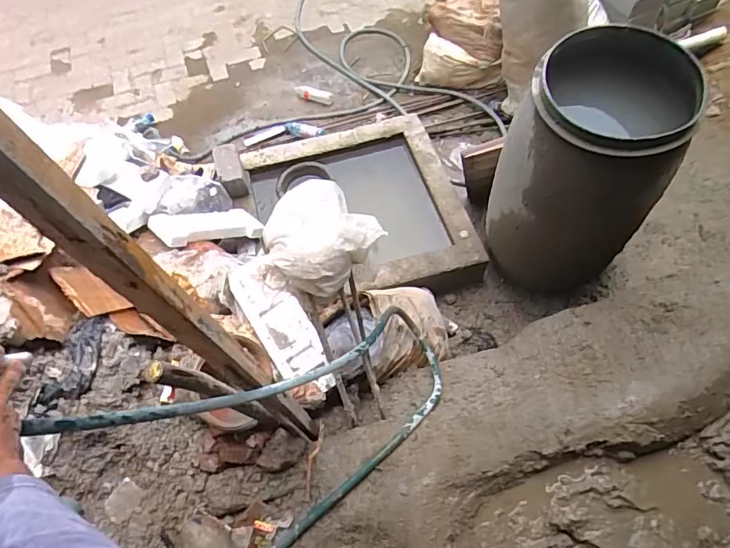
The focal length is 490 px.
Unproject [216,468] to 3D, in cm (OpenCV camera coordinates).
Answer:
(-38.9, 50.9, 128.8)

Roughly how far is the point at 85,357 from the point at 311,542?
0.75 m

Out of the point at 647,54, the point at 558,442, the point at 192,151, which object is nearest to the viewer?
the point at 558,442

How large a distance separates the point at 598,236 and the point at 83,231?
1548 millimetres

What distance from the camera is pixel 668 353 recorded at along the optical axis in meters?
1.31

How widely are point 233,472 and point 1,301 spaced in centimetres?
73.3

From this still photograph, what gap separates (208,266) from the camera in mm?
1673

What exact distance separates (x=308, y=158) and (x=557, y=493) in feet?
5.26

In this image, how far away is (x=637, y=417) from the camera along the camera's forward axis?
1.21m

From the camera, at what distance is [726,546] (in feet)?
3.82

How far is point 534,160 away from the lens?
1399 mm

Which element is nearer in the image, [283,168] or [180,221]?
[180,221]

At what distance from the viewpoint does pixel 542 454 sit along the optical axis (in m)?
1.22

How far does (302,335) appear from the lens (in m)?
1.53

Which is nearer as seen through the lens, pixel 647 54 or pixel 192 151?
pixel 647 54

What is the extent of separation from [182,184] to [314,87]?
1155mm

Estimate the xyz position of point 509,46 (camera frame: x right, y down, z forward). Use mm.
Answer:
(645, -1012, 2197)

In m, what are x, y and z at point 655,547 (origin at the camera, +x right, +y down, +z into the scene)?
(0.684, 0.646, 1.164)

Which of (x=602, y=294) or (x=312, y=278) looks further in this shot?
(x=602, y=294)

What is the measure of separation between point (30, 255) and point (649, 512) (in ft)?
5.58

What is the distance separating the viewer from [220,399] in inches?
35.32

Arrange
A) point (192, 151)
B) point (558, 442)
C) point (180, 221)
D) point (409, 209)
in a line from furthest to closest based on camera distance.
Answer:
point (192, 151) > point (409, 209) > point (180, 221) > point (558, 442)

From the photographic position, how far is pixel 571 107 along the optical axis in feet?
4.87
